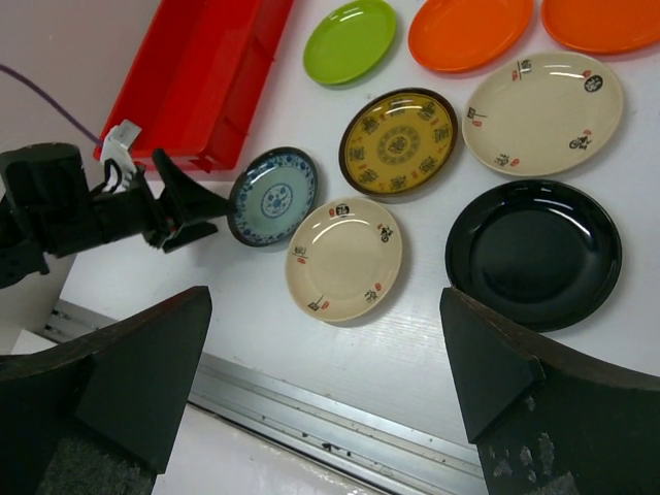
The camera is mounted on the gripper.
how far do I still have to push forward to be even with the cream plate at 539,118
300 millimetres
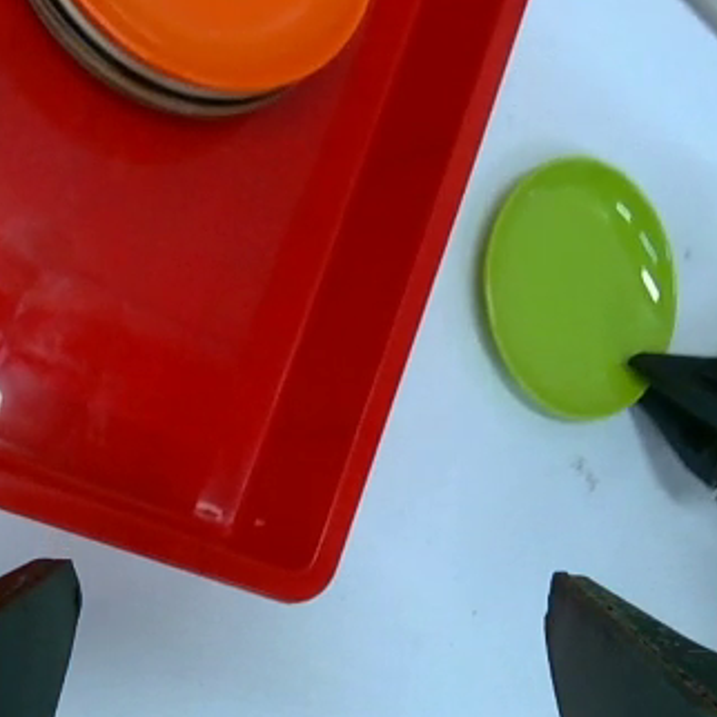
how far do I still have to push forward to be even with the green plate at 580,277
344 millimetres
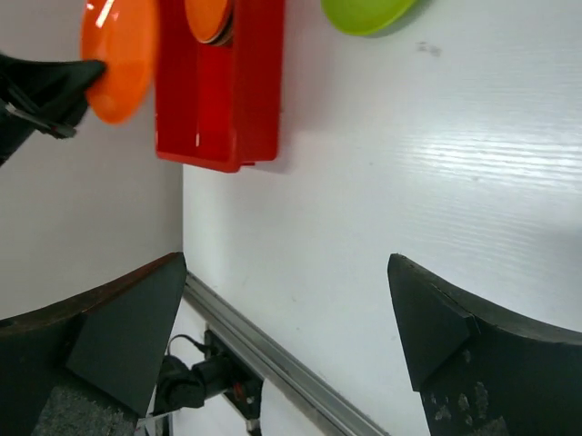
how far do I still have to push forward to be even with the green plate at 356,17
295 millimetres
